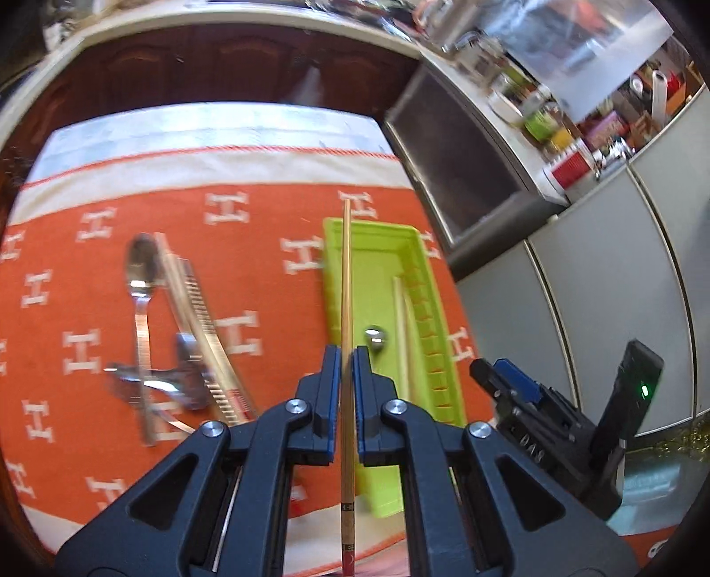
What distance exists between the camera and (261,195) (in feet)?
1.011

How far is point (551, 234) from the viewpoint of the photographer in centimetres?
48.6

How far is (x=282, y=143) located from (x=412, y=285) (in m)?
0.274

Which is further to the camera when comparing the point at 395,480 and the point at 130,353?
the point at 395,480

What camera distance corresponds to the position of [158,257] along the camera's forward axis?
0.755ft

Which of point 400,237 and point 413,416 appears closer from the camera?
point 413,416

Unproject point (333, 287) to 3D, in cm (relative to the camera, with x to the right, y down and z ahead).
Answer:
(-1.4, 0.8, 26.6)

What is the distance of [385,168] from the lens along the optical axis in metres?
0.420

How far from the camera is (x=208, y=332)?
22.2cm

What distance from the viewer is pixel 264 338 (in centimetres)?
24.4

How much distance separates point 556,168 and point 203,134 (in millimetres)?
773

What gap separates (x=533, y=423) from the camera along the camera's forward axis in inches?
4.68

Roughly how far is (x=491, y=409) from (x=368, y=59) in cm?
97.6

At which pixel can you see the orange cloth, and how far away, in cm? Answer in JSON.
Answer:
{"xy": [266, 275], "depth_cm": 27.0}

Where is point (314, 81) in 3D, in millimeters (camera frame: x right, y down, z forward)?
(-106, -628, 699)

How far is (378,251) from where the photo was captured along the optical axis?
33.6 centimetres

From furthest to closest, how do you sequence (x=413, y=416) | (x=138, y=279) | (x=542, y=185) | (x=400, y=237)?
(x=542, y=185) > (x=400, y=237) > (x=138, y=279) > (x=413, y=416)

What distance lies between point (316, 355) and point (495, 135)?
2.127 feet
